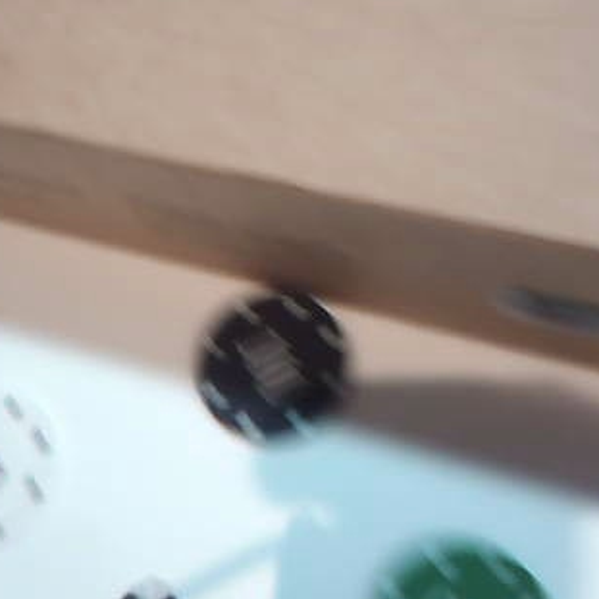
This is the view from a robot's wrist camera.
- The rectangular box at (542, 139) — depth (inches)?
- That's 5.8 in.
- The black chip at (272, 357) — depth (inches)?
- That's 8.4 in.
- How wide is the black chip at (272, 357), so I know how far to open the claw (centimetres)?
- I'd say 3.7 cm.
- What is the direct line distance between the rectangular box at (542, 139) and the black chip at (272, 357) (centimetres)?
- Roughly 9.1 cm in a straight line.
